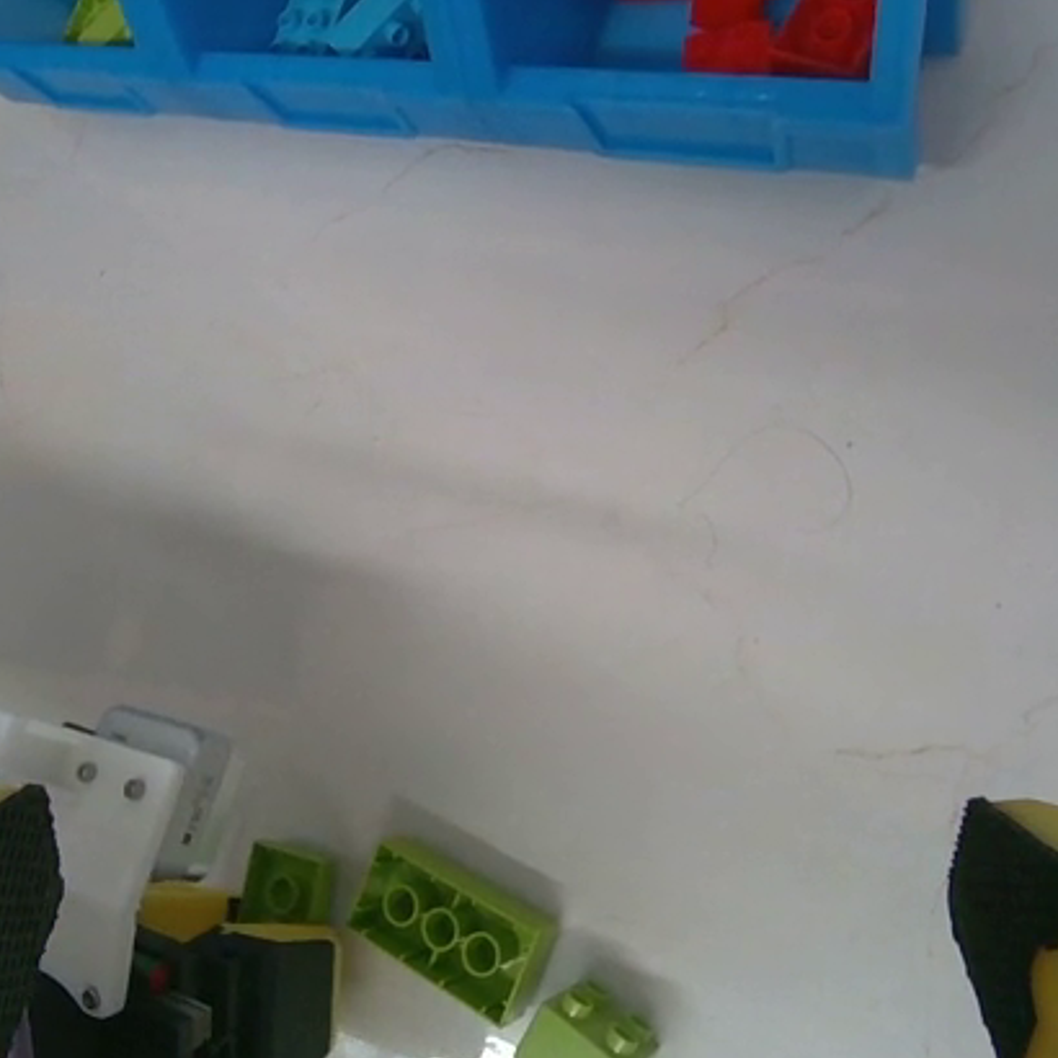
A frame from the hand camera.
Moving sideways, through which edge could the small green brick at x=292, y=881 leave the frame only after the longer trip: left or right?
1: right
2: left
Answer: 1
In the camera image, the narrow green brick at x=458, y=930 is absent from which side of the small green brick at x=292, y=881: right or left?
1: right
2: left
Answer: 2
